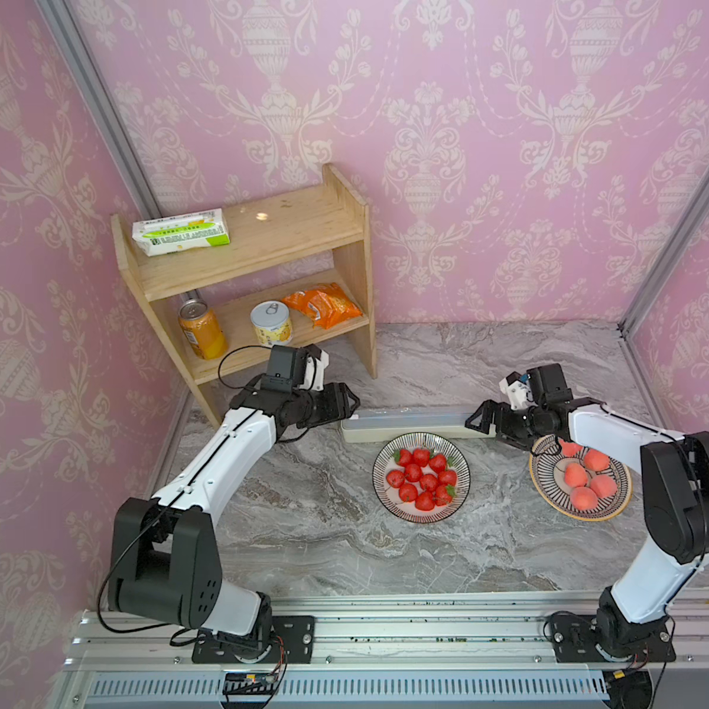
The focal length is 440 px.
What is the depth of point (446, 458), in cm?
94.5
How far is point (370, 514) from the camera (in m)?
0.898
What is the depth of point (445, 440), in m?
0.959
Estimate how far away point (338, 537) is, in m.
0.869
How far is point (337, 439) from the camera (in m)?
1.007
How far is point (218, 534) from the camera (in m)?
0.874
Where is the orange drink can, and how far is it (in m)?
(201, 327), 0.798 m
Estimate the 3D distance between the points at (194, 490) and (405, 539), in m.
0.505
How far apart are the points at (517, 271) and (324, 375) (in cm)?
60.5
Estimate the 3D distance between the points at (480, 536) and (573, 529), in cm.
18.9
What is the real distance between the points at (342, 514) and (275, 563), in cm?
15.4
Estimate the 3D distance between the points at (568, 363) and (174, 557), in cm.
100.1
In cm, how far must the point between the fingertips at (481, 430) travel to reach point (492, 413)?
9.7
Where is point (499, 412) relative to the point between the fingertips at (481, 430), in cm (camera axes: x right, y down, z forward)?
1.9, -4.8, -8.6
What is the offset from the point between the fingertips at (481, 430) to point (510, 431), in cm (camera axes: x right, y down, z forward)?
3.9, -1.1, -9.5
